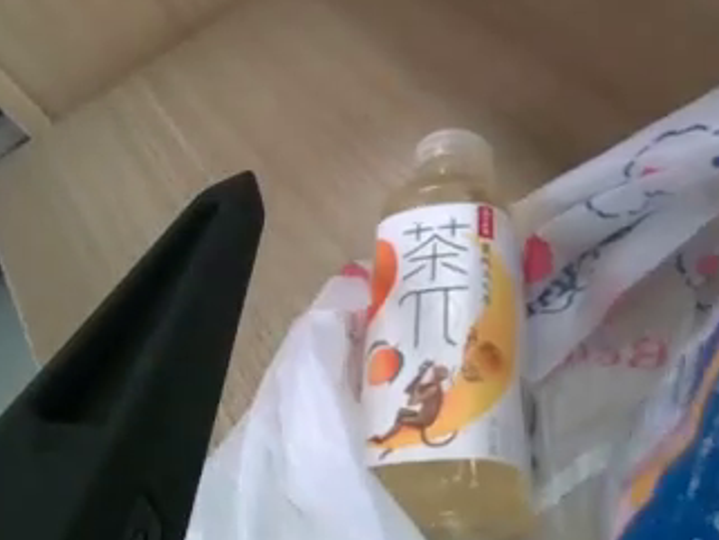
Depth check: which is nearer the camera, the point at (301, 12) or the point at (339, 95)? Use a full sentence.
Of the point at (339, 95) and the point at (301, 12), the one nearer the lens is the point at (339, 95).
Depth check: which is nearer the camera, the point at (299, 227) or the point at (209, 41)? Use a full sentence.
Of the point at (209, 41) and the point at (299, 227), the one nearer the lens is the point at (299, 227).
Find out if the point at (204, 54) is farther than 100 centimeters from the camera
no
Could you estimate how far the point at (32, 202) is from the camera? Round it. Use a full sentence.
From the look of it, the point at (32, 202) is 49 centimeters from the camera.
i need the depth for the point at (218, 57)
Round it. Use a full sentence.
Measured from the camera, the point at (218, 57) is 52 centimeters away.
